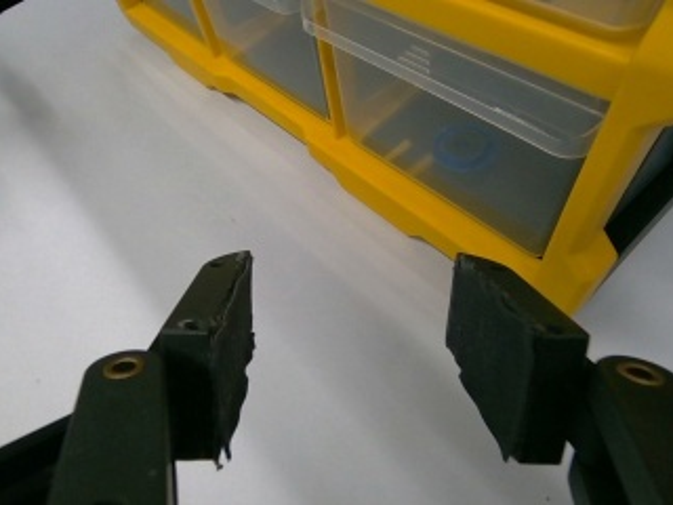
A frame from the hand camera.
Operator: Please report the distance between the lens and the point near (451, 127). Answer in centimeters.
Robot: roughly 17.3 cm
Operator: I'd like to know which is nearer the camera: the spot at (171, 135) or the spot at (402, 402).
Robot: the spot at (402, 402)
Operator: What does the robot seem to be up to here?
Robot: Possibly approaching a drawer unit
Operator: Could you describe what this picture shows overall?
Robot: Two dark gripper fingers with worn, ragged pads reach in from the bottom of the view over a pale surface. Beyond them stands a yellow-framed unit with see-through drawers, and a blue ring shape is visible through one of them.
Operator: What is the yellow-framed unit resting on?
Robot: It is resting on a pale, smooth surface.
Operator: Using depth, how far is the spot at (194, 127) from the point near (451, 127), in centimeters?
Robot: roughly 19.3 cm
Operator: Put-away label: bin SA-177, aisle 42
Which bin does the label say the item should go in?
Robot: The label says it should go in bin SA-177.
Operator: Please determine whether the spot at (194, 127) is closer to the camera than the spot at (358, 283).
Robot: no
